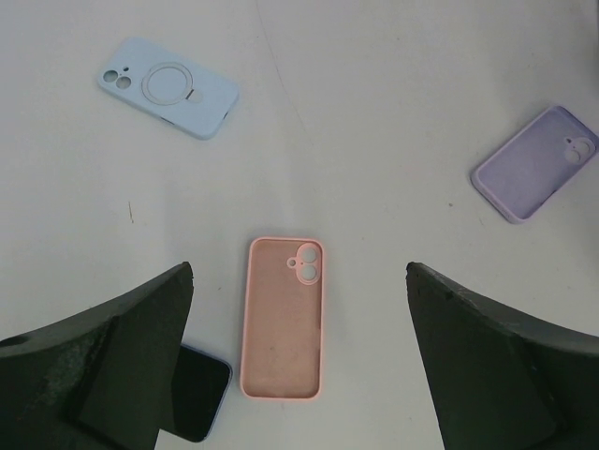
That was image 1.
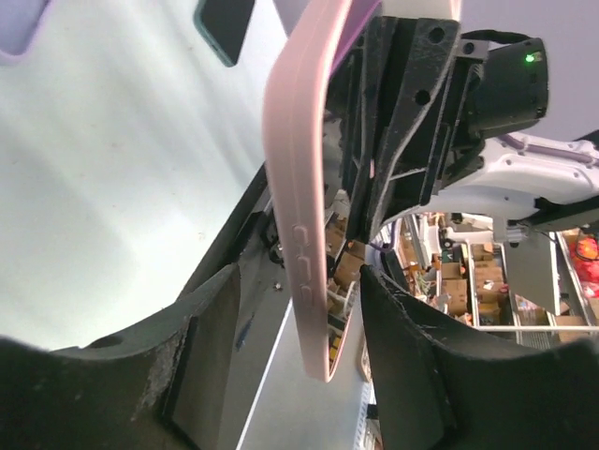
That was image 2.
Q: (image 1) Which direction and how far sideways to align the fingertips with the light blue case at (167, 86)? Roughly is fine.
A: left: 149 mm
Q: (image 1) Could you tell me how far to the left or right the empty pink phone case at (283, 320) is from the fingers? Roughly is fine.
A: left: 17 mm
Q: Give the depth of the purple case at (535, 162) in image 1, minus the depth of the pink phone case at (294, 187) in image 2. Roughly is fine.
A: 311 mm
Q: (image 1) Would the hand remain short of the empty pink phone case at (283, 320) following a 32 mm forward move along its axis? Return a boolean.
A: true
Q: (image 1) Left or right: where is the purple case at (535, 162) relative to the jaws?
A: right
